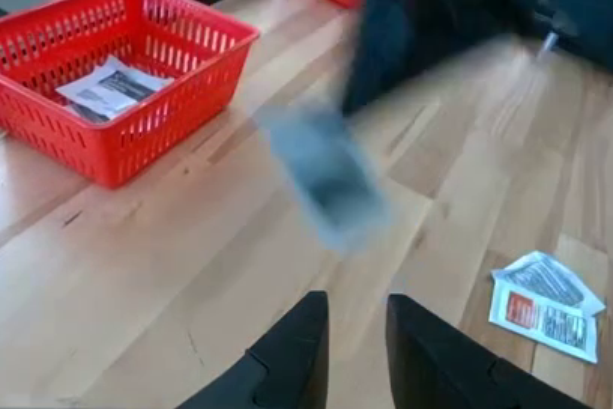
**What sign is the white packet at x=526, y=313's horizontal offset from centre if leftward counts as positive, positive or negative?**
negative

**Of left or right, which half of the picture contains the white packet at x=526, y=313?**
right

